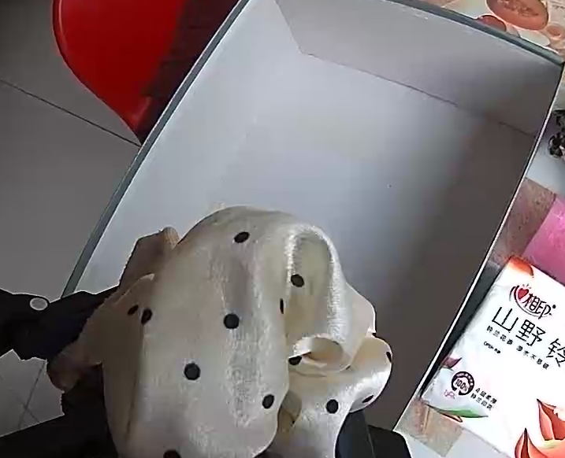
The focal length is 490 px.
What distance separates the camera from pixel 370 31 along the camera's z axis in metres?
0.305

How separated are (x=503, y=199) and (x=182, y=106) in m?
0.219

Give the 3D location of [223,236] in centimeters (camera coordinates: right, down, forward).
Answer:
(-1.2, 0.1, 9.7)

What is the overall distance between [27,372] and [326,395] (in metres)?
1.301

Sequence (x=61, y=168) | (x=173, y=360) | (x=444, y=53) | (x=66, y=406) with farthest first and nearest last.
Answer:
(x=61, y=168) > (x=444, y=53) > (x=66, y=406) > (x=173, y=360)

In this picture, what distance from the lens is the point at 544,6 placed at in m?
0.329

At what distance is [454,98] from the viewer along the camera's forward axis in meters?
0.323

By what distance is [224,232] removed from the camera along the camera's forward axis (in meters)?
0.098

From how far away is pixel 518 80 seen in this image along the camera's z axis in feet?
0.850

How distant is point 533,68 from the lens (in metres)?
0.239

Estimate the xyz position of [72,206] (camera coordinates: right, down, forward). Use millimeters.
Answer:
(-553, -66, 1196)

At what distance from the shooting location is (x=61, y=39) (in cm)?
61.9

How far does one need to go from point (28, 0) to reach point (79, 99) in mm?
707

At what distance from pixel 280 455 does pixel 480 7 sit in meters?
0.379

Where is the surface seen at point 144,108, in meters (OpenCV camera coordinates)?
(-0.227, -0.200, 0.764)

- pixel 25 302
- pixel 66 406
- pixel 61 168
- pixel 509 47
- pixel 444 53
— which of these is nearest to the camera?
pixel 66 406

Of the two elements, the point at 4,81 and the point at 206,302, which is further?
the point at 4,81

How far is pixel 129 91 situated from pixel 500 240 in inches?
24.83

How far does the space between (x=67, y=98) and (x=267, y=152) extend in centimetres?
117.4

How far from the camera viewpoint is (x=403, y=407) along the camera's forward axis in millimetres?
285

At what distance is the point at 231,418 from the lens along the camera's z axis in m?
0.079

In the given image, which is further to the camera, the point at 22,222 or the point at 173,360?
the point at 22,222

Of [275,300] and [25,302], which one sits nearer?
[275,300]
